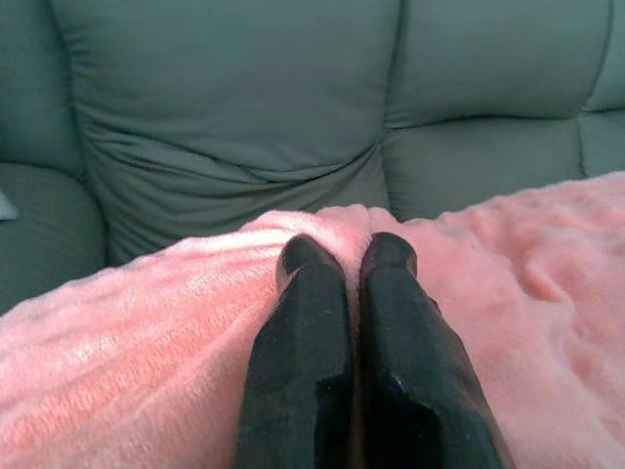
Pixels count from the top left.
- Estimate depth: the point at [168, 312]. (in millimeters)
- around 113 millimeters
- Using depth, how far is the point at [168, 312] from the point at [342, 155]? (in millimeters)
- around 605 millimeters
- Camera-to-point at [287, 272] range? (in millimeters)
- around 86 millimeters
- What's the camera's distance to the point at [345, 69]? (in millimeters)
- around 625 millimeters
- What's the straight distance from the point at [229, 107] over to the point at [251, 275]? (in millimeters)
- around 499 millimeters
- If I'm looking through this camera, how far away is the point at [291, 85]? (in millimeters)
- around 589 millimeters
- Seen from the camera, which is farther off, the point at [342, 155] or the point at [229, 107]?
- the point at [342, 155]
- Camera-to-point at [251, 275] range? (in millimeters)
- around 116 millimeters
